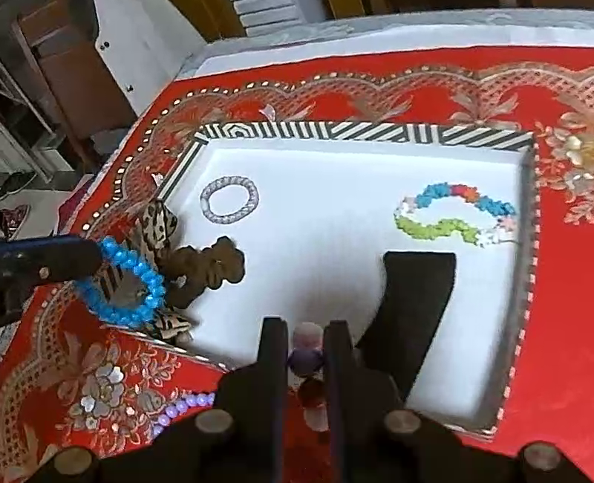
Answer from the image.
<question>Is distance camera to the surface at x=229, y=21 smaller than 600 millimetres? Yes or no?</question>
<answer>No</answer>
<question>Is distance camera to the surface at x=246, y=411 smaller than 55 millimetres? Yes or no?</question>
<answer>No</answer>
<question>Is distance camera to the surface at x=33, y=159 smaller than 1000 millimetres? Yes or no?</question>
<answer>No</answer>
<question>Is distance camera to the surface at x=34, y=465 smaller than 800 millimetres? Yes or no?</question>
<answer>Yes</answer>
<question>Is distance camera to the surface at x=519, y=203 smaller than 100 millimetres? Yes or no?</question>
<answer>No</answer>
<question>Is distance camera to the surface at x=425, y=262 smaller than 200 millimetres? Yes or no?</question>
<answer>No</answer>
